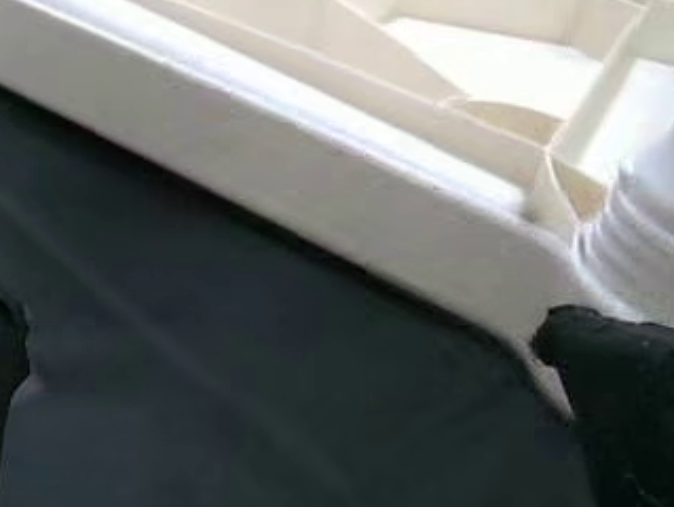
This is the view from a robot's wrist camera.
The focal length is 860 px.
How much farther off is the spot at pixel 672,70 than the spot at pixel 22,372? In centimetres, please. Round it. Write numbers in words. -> Twenty-six centimetres
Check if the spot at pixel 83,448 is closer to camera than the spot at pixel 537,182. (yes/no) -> Yes
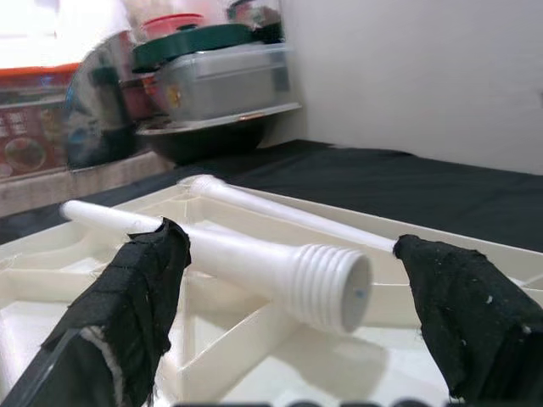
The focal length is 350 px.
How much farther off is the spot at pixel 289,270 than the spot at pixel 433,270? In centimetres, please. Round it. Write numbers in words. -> Eleven centimetres
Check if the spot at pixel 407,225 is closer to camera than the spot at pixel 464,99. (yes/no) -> Yes
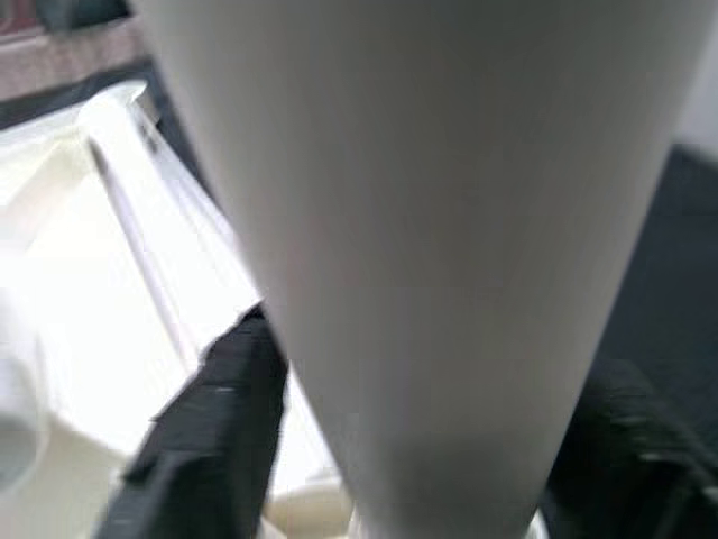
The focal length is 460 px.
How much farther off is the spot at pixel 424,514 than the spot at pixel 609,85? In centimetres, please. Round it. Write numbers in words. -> Three centimetres
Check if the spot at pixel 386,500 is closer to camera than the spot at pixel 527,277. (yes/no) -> No
